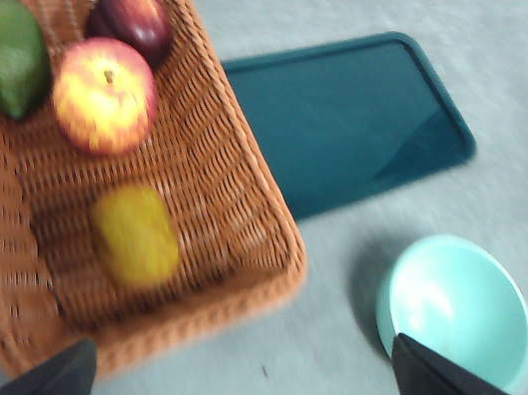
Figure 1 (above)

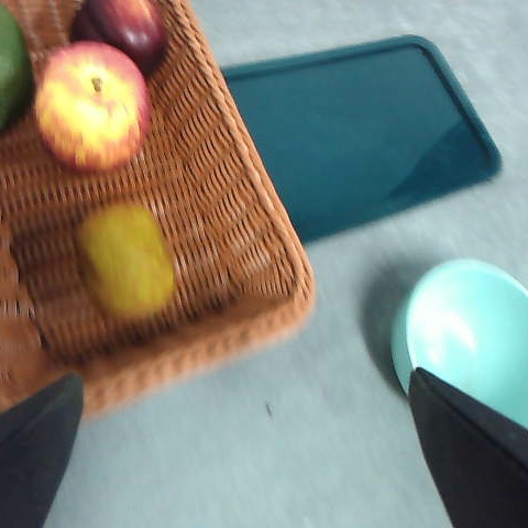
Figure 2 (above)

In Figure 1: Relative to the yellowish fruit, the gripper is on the right.
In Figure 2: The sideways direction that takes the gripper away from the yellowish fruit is right.
